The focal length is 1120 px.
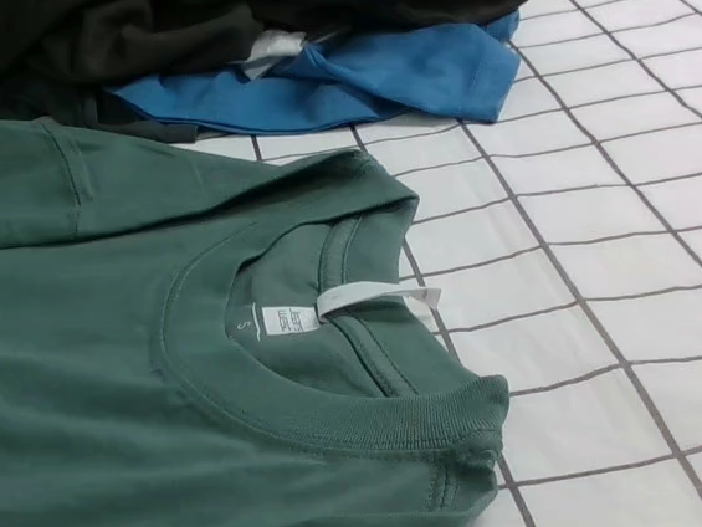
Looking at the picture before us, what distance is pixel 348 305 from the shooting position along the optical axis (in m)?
0.418

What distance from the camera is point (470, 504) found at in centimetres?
32.8

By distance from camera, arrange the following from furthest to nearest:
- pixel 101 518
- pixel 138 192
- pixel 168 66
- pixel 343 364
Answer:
pixel 168 66 > pixel 138 192 > pixel 343 364 > pixel 101 518

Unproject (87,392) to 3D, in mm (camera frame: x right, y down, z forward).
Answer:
(-92, 45, 385)

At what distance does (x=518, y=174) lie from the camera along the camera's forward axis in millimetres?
496

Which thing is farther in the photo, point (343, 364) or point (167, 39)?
point (167, 39)

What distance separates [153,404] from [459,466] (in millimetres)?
106

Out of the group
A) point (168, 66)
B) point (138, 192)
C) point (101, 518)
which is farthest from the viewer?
point (168, 66)

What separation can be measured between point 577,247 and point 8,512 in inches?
9.18

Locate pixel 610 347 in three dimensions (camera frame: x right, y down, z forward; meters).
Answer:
(0.086, 0.028, 0.390)

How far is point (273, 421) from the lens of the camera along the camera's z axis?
365 mm

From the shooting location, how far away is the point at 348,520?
0.323 m

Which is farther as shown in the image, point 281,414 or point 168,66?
point 168,66

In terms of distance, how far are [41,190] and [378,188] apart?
0.504 feet

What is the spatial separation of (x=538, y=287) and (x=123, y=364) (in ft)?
0.502

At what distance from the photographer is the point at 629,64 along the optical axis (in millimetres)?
578

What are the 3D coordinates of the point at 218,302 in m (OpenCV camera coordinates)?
(-0.051, 0.015, 0.430)

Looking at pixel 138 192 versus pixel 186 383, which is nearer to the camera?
pixel 186 383

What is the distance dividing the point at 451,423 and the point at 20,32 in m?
0.348

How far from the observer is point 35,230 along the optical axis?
1.589ft

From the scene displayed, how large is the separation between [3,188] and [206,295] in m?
0.138

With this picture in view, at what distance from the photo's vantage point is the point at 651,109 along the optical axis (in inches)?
21.01

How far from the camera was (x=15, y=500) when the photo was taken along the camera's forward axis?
340mm
